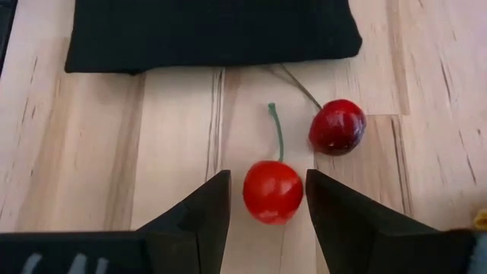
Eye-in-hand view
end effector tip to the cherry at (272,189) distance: 1.1cm
